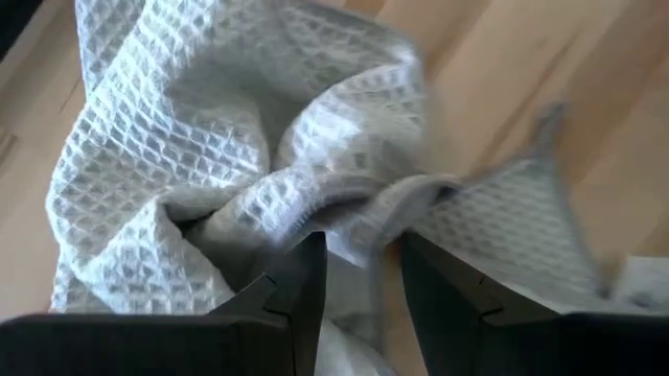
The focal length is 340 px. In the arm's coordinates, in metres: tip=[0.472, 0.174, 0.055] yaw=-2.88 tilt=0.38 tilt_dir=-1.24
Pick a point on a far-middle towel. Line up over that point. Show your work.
Far-middle towel: pixel (209, 157)
Spot straight below the gripper: (367, 249)
Error right in the image ≈ -0.064 m
Error up in the image ≈ 0.035 m
Image right, in the arm's axes = (cos(yaw), sin(yaw)) = (cos(-2.88), sin(-2.88)) = (-0.966, -0.259)
Image up, in the arm's axes = (-sin(yaw), cos(yaw)) = (0.259, -0.966)
Move = error right × image right + error up × image up = -0.064 × (-0.966, -0.259) + 0.035 × (0.259, -0.966) = (0.071, -0.017) m
Goal = tip + move = (0.472, 0.174) + (0.071, -0.017) = (0.543, 0.157) m
Length of the move = √(0.071² + (-0.017)²) = 0.073 m
Lined up to begin with (within 0.02 m)? 0.073 ≥ 0.02, so no
